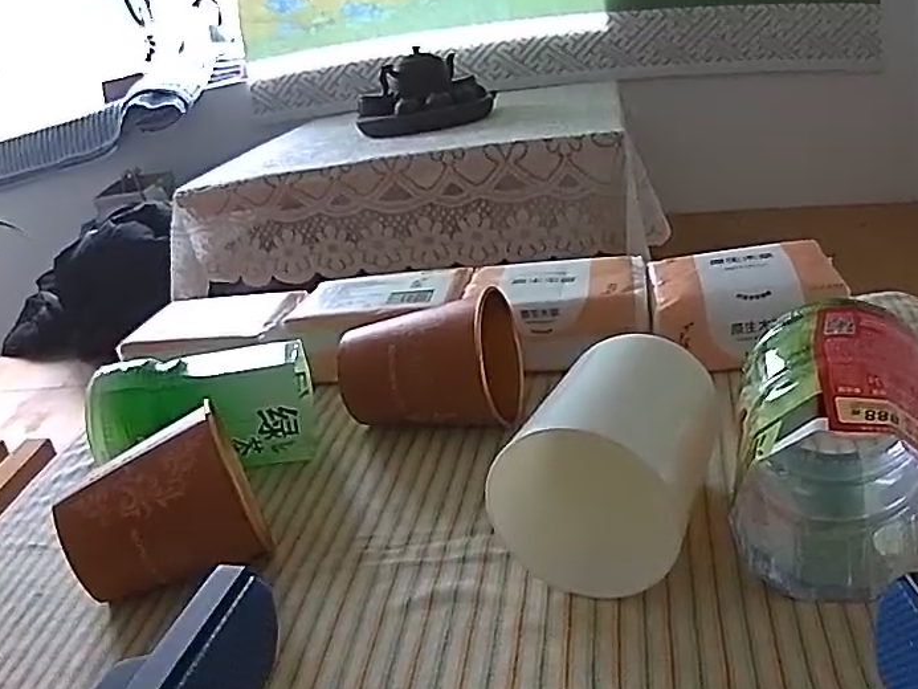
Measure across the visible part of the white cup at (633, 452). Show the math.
Physical size ~ 10.8 cm
Edge pixels: (531, 573), (705, 369)
Apparent size = sqrt((705 - 531)**2 + (573 - 369)**2) = 268 px
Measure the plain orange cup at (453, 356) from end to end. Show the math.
Physical size ~ 9.9 cm
Edge pixels: (338, 356), (521, 356)
Apparent size = 521 - 338 = 183 px
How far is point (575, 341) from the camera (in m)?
0.47
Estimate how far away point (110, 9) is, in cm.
215.0
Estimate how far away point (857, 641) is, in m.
0.26
